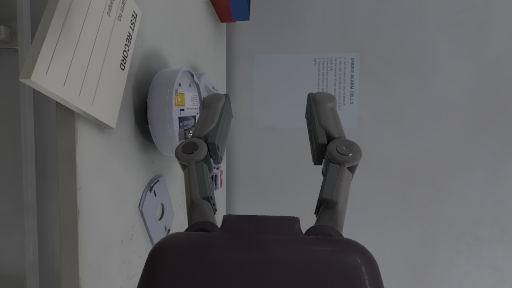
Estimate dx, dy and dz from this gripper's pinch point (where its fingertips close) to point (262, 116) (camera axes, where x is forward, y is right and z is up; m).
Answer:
(0.594, 0.013, 0.067)

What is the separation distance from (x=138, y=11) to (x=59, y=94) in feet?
0.436

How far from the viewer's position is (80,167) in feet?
0.597

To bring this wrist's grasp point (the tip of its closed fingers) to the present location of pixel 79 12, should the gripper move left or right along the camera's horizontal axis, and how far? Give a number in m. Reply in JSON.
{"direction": "left", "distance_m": 0.129}

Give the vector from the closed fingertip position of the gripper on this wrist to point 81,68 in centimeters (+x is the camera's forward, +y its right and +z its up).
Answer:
(5.3, -12.9, 4.0)

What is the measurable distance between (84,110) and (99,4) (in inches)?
3.36

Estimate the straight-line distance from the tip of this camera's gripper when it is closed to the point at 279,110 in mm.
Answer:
598

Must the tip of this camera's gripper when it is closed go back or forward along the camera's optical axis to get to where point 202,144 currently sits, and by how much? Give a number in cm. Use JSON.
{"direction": "back", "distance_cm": 2.1}

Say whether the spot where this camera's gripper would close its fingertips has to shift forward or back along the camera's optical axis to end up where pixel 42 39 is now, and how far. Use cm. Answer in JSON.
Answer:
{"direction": "forward", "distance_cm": 2.6}

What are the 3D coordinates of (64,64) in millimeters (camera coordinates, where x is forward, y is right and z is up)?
(158, -125, 52)

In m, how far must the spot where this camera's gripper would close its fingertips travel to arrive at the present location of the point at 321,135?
0.031

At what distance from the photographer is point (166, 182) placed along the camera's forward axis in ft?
1.067

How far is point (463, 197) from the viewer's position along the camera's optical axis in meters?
0.676

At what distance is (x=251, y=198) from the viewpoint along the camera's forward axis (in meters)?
0.727

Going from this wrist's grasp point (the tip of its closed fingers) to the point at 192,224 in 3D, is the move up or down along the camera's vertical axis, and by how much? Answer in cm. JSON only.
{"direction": "down", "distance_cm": 3.8}

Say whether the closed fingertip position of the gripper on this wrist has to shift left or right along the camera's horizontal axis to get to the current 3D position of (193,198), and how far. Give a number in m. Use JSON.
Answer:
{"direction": "left", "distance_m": 0.027}

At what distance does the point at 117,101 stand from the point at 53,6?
7.7 cm

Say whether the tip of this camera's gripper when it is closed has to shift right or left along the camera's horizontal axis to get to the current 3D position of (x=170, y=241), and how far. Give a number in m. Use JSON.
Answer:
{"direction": "left", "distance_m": 0.027}

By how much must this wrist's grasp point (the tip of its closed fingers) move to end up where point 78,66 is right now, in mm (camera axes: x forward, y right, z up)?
(50, -129, 41)

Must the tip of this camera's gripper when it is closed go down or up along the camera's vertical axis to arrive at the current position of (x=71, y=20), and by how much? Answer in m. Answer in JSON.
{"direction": "up", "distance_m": 0.070}
